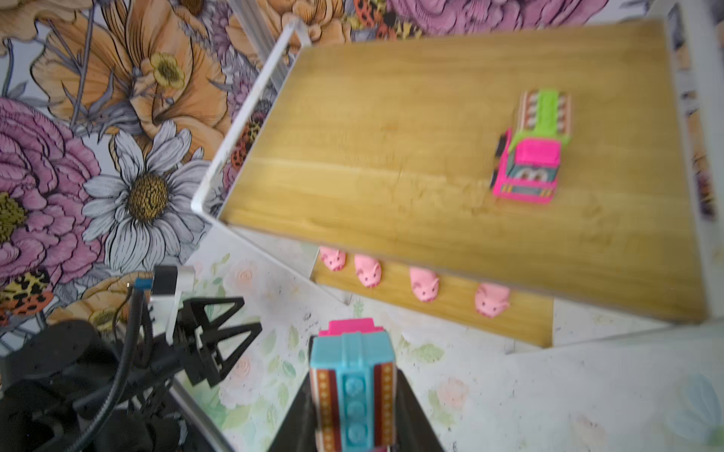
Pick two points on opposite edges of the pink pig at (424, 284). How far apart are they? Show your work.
Real span ≈ 3.1 cm
Edges: (411, 284), (438, 284)
Span in pixels = 438 - 411 = 27 px
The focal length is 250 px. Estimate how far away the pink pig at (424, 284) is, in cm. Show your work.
Depth = focal length × real span / span in pixels = 250 × 3.1 / 27 = 28.7 cm
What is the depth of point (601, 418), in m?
0.350
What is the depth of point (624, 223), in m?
0.133
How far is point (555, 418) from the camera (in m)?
0.362
